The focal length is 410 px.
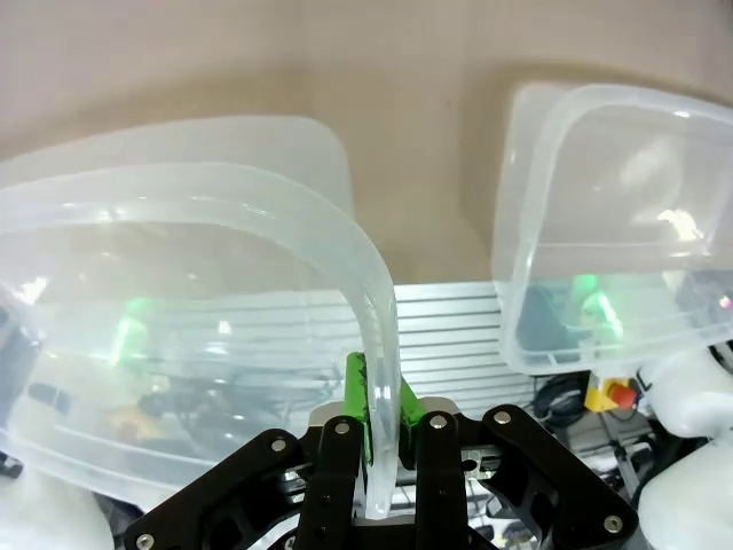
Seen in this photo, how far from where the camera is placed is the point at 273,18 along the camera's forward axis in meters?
0.22

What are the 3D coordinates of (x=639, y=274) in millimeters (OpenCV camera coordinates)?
(283, -9, 367)

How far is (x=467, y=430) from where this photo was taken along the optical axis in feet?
0.37

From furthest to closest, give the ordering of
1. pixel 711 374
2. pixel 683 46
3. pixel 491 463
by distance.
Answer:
pixel 711 374
pixel 683 46
pixel 491 463

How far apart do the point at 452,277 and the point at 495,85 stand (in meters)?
0.17

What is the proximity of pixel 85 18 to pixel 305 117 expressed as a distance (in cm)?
17.9

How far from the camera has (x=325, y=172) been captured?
11.27 inches

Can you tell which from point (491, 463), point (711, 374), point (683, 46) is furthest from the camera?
point (711, 374)

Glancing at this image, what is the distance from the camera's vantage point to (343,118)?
0.26m

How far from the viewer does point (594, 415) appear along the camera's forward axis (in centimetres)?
72.2

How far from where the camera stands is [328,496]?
0.277 ft

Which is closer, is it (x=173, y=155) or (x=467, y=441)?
(x=467, y=441)

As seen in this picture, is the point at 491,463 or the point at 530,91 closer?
the point at 491,463

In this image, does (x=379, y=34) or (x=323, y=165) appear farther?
(x=323, y=165)

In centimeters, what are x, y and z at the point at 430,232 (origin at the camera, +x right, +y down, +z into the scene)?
(4.9, -4.0, 32.3)

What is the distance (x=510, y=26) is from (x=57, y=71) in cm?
31.9

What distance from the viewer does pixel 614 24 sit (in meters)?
0.22

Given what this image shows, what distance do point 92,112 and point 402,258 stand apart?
270mm

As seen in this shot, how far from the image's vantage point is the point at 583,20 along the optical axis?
219mm

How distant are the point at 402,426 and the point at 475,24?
0.24 m

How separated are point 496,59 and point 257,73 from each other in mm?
158

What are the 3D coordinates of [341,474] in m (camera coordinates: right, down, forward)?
(-0.006, 0.045, 0.091)

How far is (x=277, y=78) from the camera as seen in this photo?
242 mm
